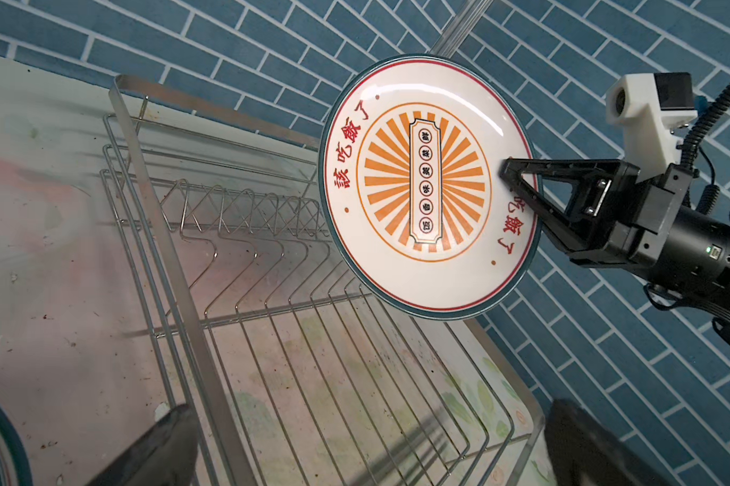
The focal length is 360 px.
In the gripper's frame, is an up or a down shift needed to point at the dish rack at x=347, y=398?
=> down
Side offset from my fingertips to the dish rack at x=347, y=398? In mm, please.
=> 20 mm left
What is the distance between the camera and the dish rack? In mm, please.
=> 362 mm
